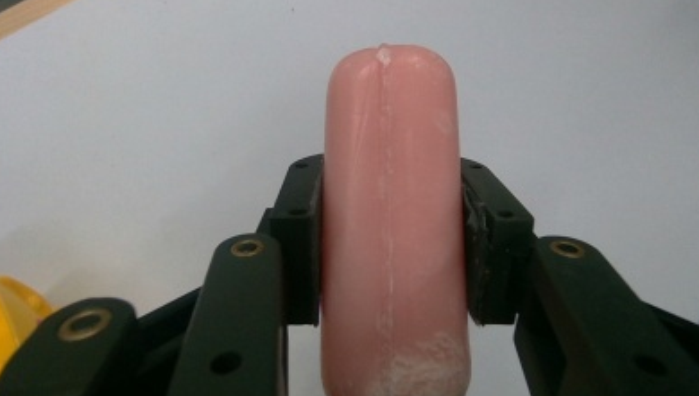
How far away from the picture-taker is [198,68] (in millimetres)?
275

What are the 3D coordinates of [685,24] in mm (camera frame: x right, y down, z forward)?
(235, -122, 263)

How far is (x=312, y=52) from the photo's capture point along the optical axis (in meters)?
0.275

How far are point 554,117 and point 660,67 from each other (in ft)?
0.280

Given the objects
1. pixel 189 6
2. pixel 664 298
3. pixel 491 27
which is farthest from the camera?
pixel 189 6

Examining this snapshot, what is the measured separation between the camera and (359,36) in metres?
0.278

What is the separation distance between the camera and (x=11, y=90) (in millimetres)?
275

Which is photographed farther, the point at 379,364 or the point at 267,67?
the point at 267,67

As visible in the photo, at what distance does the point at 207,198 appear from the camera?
235 mm

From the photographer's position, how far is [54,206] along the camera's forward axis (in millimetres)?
238

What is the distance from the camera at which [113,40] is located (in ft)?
0.950

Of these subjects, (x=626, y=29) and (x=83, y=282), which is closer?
(x=83, y=282)

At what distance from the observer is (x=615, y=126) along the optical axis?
23.7cm

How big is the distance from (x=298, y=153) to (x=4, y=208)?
18.0 cm

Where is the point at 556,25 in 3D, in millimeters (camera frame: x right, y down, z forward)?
(146, -121, 268)

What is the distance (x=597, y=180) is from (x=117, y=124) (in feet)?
0.997

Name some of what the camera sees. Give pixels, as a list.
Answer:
- pink sausage [393, 232]

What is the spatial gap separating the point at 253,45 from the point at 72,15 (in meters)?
0.148
